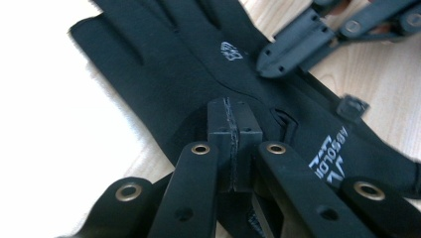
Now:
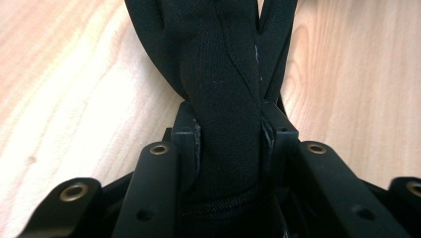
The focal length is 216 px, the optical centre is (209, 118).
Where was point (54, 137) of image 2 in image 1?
[94, 93]
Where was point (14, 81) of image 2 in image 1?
[67, 34]
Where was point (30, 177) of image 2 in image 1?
[64, 125]
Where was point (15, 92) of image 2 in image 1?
[66, 44]
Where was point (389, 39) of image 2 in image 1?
out of view
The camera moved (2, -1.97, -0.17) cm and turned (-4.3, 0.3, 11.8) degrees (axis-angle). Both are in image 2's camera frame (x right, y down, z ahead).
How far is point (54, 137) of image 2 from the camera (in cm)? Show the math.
Match in image 1: (94, 93)
Lens distortion: small
Without the rotation = (94, 93) rotated by (4.3, -0.3, -11.8) degrees = (87, 101)
Disparity in y = 101 - 137 = -36 px
Pixels from centre = 101 - 118 = -17 px
Depth = (focal length × move down - pixels from centre × move ahead) / disparity = (216 × (-1.97) - (-17) × (-0.17)) / (-36) = (-425.52 - 2.89) / (-36) = -428.41 / (-36) = 11.9 cm
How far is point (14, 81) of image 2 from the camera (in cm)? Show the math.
Match in image 1: (67, 34)
Lens distortion: small
Without the rotation = (67, 34) rotated by (4.3, -0.3, -11.8) degrees = (45, 47)
Disparity in y = 47 - 81 = -34 px
Pixels from centre = 47 - 118 = -71 px
Depth = (focal length × move down - pixels from centre × move ahead) / disparity = (216 × (-1.97) - (-71) × (-0.17)) / (-34) = (-425.52 - 12.07) / (-34) = -437.59 / (-34) = 12.9 cm
